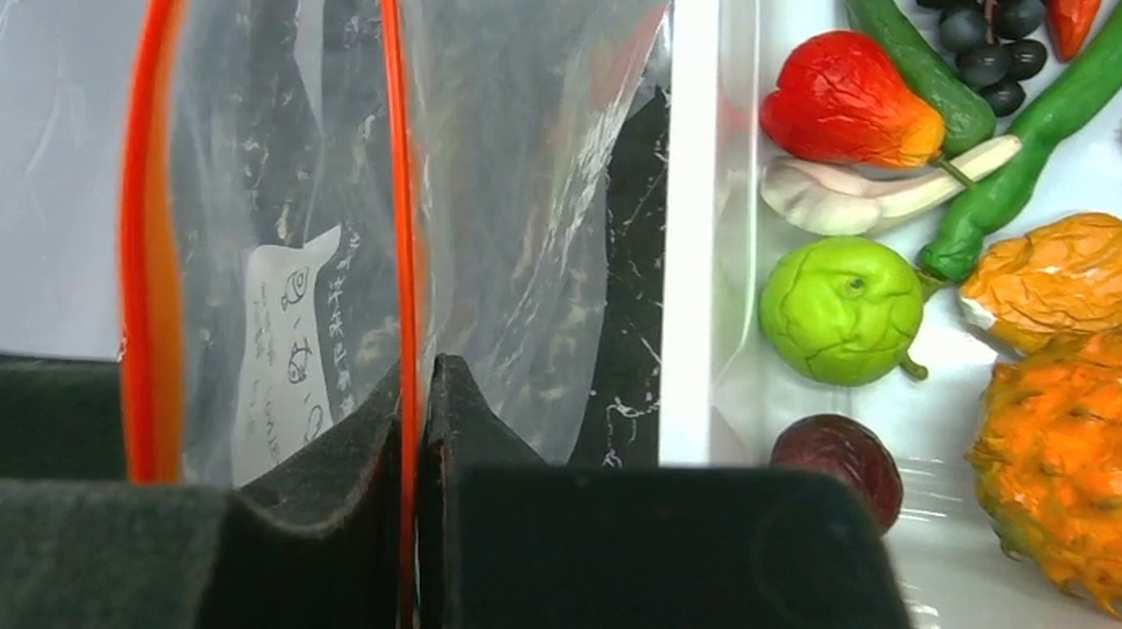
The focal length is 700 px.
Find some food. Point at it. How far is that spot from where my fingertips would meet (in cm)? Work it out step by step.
Where the fingertips would meet: at (422, 370), depth ≈ 14.9 cm
Food: at (1056, 460), depth ≈ 23.3 cm
Forward = object depth - fingertip depth = 23.3 - 14.9 = 8.4 cm
Right of the fingertips ≈ 20.9 cm
Down from the fingertips ≈ 4.0 cm
Straight-line distance = √(forward² + right² + down²) = √(8.4² + 20.9² + 4.0²) = 22.9 cm
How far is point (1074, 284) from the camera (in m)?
0.291
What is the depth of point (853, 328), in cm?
28.9
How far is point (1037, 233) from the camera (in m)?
0.303
